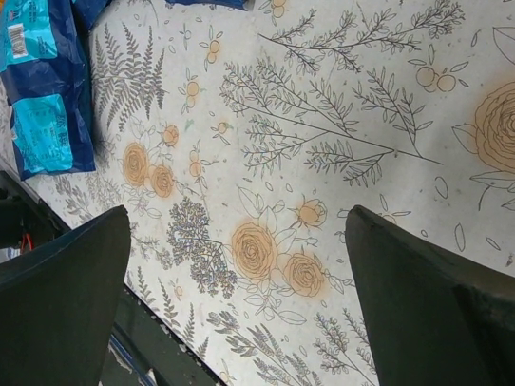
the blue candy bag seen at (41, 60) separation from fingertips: 32.9 centimeters
